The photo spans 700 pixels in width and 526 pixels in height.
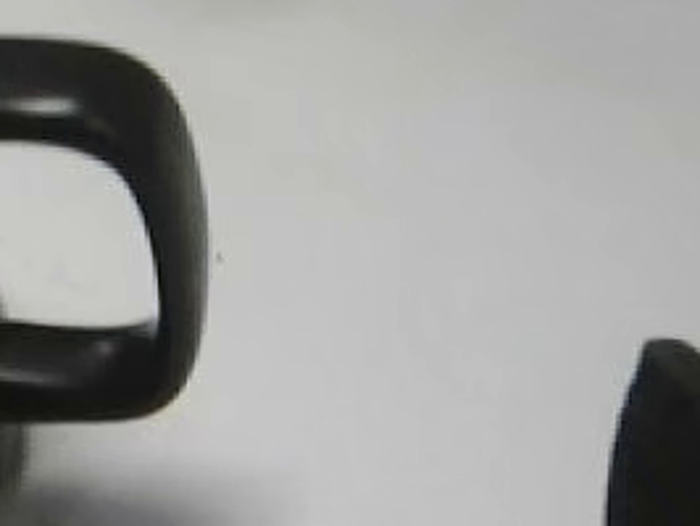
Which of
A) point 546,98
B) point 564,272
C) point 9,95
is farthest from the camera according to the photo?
point 546,98

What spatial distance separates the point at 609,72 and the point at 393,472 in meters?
0.095

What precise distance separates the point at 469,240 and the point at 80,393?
3.20 inches

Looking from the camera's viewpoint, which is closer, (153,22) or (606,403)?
(606,403)

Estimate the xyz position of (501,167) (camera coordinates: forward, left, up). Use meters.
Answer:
(0.224, -0.026, 0.017)

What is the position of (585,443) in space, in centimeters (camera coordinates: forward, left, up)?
(19.0, -3.4, -2.6)

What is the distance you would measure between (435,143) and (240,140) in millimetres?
34

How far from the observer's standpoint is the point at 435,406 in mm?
192

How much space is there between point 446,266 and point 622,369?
32mm

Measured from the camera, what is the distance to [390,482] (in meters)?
0.184

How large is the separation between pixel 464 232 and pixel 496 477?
0.045 metres

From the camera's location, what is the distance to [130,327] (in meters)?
0.157

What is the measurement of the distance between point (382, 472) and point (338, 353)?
0.021 metres

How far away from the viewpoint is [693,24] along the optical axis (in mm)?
249

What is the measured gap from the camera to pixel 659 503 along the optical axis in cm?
11.2

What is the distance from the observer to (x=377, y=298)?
20.5 centimetres

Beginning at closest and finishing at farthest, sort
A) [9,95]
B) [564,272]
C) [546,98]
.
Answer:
[9,95]
[564,272]
[546,98]

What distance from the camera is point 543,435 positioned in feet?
0.623

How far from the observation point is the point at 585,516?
0.182 m

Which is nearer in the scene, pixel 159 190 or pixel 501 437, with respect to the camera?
pixel 159 190

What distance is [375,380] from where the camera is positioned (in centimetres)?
19.5

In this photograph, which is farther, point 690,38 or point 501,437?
point 690,38

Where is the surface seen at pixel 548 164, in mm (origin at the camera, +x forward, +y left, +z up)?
(225, -34, 17)
